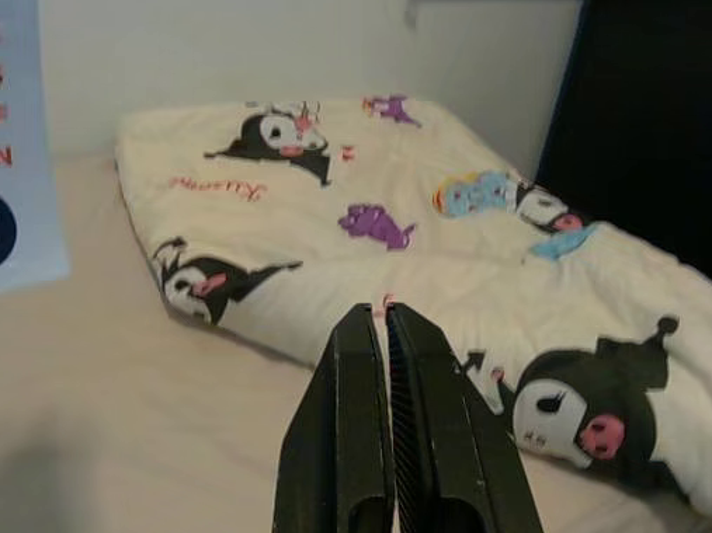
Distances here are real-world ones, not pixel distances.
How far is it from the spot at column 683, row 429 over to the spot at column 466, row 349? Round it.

19 cm

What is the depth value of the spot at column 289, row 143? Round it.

94 cm

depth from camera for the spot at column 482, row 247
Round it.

77 cm

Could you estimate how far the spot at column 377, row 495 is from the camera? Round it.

7 cm

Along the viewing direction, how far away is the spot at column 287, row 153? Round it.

92 cm

